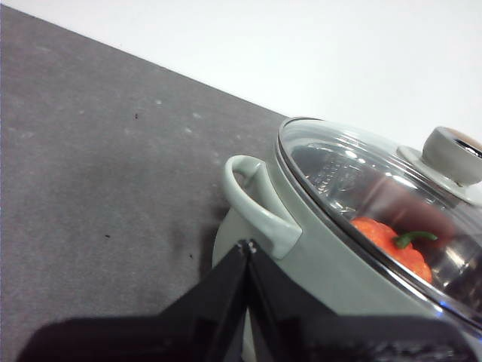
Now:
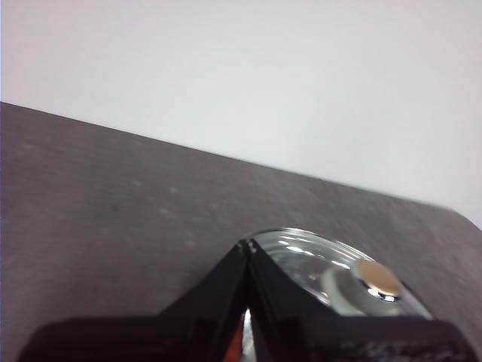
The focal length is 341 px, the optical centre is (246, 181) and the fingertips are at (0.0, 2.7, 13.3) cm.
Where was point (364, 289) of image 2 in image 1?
[463, 148]
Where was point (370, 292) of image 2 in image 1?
[470, 150]
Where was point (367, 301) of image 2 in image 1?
[465, 161]
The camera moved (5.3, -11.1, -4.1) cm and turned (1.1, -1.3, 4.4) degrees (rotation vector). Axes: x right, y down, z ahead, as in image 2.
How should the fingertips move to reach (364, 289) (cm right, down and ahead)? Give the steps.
Same point in image 1: (463, 148)
Lens distortion: small
Corrected for the turn = (463, 148) rotated by (-1.1, 1.3, -4.4) degrees = (471, 137)
Parallax in y = 137 − 289 = -152 px
Pixels from centre = 137 − 181 = -44 px
Depth = (focal length × move down − pixels from centre × move ahead) / parallax = (341 × (-11.1) − (-44) × (-4.1)) / (-152) = (-3785.1 − 180.4) / (-152) = -3965.5 / (-152) = 26.1 cm
Right of the camera = (x − centre x) × depth / focal length = (364 − 246) × 26.1 / 341 = 9.0 cm
Down from the camera = (y − centre y) × depth / focal length = (289 − 181) × 26.1 / 341 = 8.3 cm
Offset = (right, down, depth) − fingertips = (9.0, 8.3, 26.1) − (0.0, 2.7, 13.3) = (9.0, 5.6, 12.8) cm
Would closing now pinch that exact spot? no
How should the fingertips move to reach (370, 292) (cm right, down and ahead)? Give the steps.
Same point in image 1: (470, 150)
Lens distortion: small
Corrected for the turn = (470, 150) rotated by (-1.1, 1.3, -4.4) degrees = (478, 139)
Parallax in y = 139 − 292 = -153 px
Pixels from centre = 139 − 181 = -42 px
Depth = (focal length × move down − pixels from centre × move ahead) / parallax = (341 × (-11.1) − (-42) × (-4.1)) / (-153) = (-3785.1 − 172.2) / (-153) = -3957.3 / (-153) = 25.9 cm
Right of the camera ≈ 9.3 cm
Down from the camera ≈ 8.3 cm
Offset = (right, down, depth) − fingertips = (9.3, 8.3, 25.9) − (0.0, 2.7, 13.3) = (9.3, 5.6, 12.6) cm
Would closing now pinch that exact spot? no
